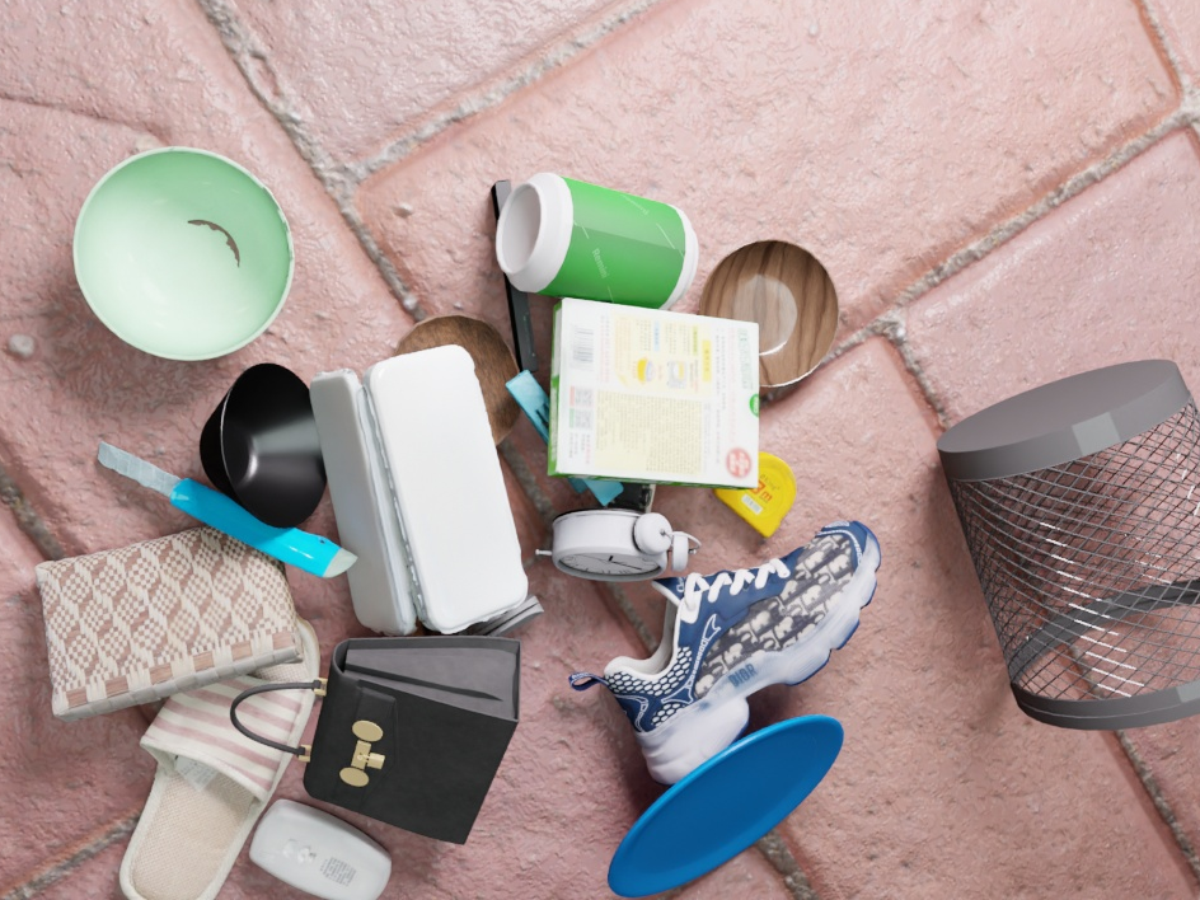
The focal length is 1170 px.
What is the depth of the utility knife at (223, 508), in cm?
88.2
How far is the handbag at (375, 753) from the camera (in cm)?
87.1
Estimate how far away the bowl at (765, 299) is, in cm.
95.8
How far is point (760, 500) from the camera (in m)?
0.96
